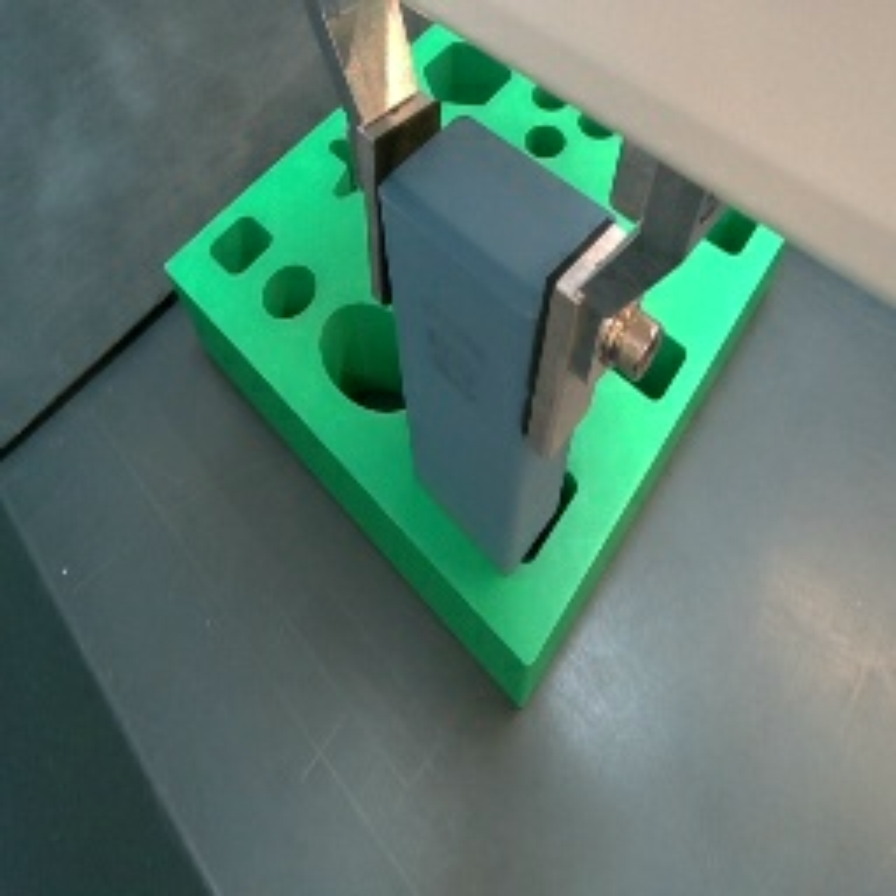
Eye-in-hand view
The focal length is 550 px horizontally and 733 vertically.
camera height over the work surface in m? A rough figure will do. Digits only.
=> 0.24
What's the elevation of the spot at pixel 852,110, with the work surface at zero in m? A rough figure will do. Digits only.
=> 0.20
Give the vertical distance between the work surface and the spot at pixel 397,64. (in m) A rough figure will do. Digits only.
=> 0.16
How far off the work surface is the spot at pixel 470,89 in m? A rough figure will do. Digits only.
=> 0.02
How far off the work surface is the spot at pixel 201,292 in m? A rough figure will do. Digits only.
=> 0.05
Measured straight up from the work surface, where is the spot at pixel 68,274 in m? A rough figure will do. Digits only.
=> 0.03
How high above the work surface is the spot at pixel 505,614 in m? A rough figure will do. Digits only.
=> 0.05
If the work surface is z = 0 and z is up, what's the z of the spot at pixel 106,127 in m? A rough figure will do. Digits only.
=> 0.06
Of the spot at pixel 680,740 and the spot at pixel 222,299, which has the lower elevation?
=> spot at pixel 680,740
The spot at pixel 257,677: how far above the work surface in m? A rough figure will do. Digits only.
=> 0.00
